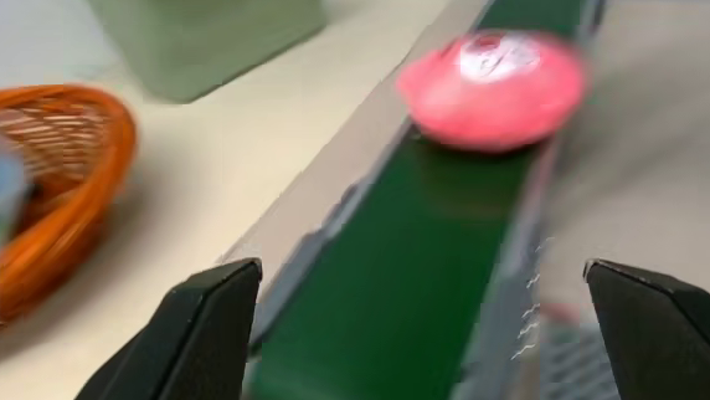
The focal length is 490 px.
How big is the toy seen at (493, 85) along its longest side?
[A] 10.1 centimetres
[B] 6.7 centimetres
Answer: A
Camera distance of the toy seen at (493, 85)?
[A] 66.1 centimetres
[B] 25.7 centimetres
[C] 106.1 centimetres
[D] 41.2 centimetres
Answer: B
